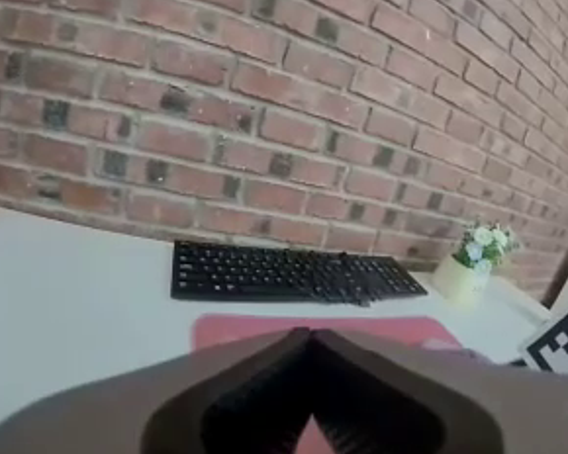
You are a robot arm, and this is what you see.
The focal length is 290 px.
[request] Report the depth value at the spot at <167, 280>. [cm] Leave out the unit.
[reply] 39.2
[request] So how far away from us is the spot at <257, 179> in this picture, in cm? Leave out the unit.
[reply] 48.5
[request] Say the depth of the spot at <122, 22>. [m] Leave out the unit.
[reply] 0.329
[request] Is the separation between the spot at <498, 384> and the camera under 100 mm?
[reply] Yep
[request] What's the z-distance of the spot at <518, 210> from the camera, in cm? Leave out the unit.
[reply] 72.8
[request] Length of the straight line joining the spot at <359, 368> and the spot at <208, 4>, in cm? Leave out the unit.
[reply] 46.1
